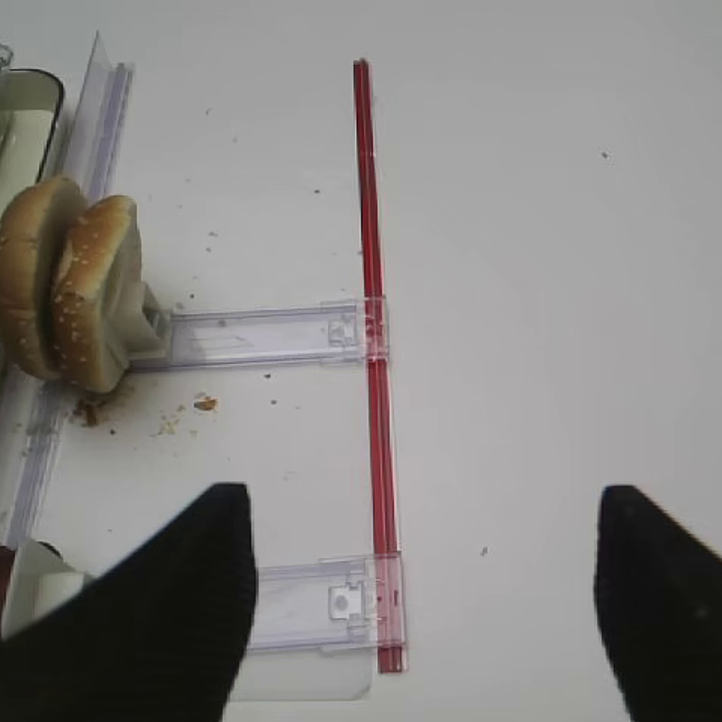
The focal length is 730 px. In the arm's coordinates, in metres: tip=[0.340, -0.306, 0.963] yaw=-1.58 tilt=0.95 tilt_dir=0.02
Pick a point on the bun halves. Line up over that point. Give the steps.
Bun halves: at (59, 279)
Going straight down, the gripper lands at: (438, 689)
Gap right in the image ~ -0.135 m
Gap up in the image ~ 0.126 m
Image right, in the arm's axes = (cos(yaw), sin(yaw)) = (cos(-1.58), sin(-1.58)) = (-0.009, -1.000)
Image up, in the arm's axes = (-sin(yaw), cos(yaw)) = (1.000, -0.009)
Move = gap right * image right + gap up * image up = -0.135 * (-0.009, -1.000) + 0.126 * (1.000, -0.009) = (0.127, 0.134) m
Target = tip + move = (0.340, -0.306) + (0.127, 0.134) = (0.467, -0.172) m
Length of the move = sqrt(0.127**2 + 0.134**2) = 0.185 m
Lined up before the move (within 0.02 m)? 0.185 >= 0.02, so no
